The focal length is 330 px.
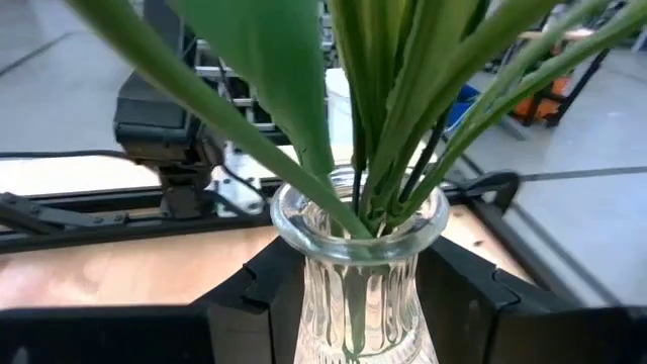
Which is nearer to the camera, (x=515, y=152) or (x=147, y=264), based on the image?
(x=147, y=264)

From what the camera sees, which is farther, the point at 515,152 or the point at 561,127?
the point at 561,127

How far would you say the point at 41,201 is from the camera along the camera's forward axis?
0.370m

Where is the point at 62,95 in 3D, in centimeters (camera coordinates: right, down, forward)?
(-197.8, -66.4, 244.2)

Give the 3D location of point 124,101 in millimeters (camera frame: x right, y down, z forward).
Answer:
(-178, -73, 290)

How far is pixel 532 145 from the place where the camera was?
8.140 ft

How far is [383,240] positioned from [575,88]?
331.9 centimetres

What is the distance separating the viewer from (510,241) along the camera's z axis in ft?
1.252

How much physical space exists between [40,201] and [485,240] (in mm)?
522

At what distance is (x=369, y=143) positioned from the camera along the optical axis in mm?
78

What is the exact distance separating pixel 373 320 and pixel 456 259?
0.034 meters

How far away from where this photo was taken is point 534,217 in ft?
5.922

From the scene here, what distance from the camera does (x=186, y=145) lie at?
0.301m

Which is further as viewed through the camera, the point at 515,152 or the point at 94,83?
the point at 94,83

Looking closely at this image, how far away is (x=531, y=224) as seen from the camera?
1.759 metres

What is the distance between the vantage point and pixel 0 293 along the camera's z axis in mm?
300

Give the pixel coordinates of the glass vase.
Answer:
(353, 268)

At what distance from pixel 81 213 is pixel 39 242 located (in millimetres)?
50
